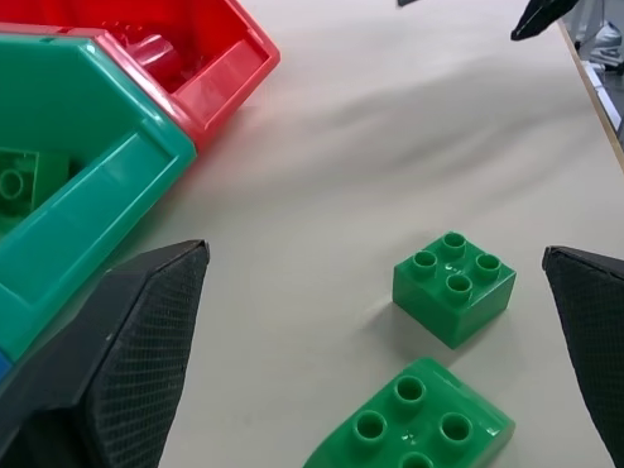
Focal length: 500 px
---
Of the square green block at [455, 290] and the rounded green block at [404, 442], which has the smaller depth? The rounded green block
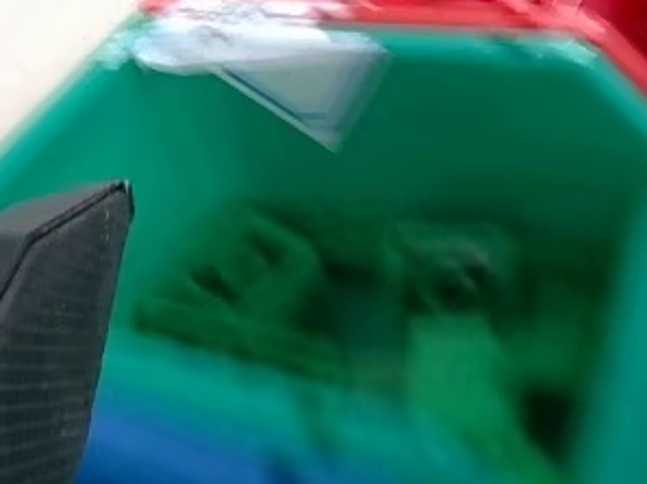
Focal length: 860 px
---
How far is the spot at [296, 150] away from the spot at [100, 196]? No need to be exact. Approx. 0.14 m
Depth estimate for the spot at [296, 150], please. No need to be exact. Approx. 0.24 m
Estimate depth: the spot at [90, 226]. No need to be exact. Approx. 0.09 m
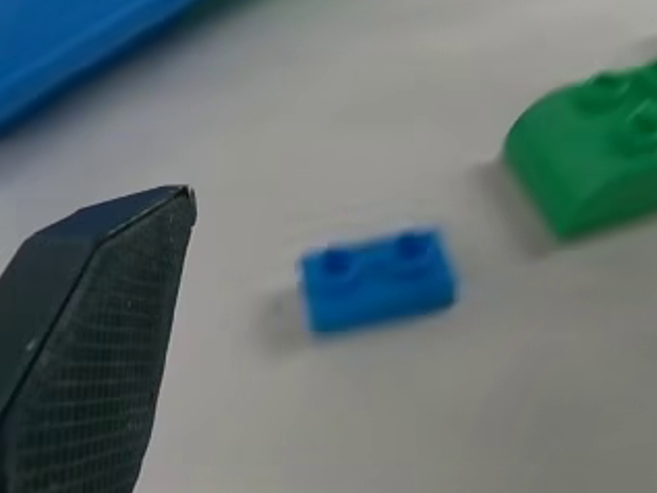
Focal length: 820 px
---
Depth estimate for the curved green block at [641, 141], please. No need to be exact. Approx. 0.17 m
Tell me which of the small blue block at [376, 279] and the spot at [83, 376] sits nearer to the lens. The spot at [83, 376]
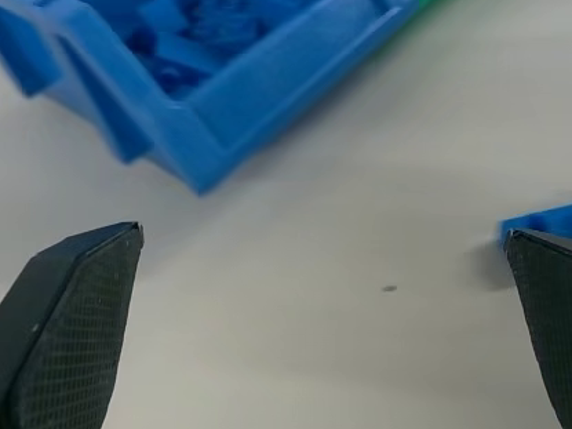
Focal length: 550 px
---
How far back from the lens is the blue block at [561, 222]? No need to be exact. Approx. 0.17 m
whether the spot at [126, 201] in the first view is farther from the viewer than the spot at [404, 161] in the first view No
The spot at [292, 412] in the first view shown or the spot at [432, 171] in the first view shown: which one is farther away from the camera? The spot at [432, 171] in the first view shown
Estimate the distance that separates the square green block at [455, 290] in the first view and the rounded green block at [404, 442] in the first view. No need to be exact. Approx. 0.06 m
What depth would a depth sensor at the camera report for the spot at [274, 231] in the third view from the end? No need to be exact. Approx. 0.25 m
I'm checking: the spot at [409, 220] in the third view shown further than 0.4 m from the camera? No
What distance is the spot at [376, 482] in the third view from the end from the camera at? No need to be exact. Approx. 0.13 m
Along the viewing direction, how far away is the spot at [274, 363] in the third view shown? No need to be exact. Approx. 0.17 m
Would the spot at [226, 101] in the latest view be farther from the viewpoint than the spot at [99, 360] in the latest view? Yes
